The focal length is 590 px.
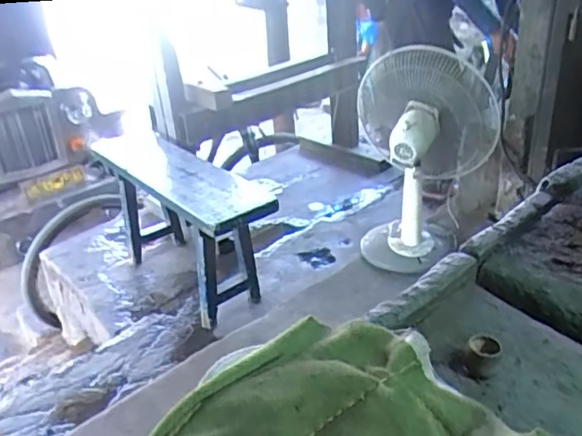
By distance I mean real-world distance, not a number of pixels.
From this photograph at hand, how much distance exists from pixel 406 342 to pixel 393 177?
8.134ft

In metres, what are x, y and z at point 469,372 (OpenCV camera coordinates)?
(0.078, 0.068, 0.252)

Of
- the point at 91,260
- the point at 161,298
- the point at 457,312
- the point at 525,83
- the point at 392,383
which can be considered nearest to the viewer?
the point at 392,383

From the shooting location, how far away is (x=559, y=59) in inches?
60.19

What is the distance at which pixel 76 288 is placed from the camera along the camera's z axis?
7.678 ft

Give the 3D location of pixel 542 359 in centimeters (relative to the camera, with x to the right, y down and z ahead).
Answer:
(11.1, 6.3, 25.4)

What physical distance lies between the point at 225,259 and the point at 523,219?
6.810 feet

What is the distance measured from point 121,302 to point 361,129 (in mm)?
1343

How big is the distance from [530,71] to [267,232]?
1523 millimetres

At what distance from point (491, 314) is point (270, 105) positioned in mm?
2407

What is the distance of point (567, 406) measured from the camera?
23.4 centimetres

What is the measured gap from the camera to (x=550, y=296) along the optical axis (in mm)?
288

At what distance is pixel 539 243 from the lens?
32.2cm

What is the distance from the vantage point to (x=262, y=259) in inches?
93.01

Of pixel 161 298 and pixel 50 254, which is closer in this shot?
pixel 161 298

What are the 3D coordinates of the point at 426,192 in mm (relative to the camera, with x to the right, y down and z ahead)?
(542, -100, 2321)

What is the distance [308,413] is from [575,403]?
11.0 cm

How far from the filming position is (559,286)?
0.289 m

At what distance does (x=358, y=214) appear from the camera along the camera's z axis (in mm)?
2473

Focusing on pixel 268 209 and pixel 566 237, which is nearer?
pixel 566 237

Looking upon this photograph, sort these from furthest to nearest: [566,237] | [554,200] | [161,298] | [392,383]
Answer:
[161,298] > [554,200] > [566,237] > [392,383]

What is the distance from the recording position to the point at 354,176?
113.87 inches
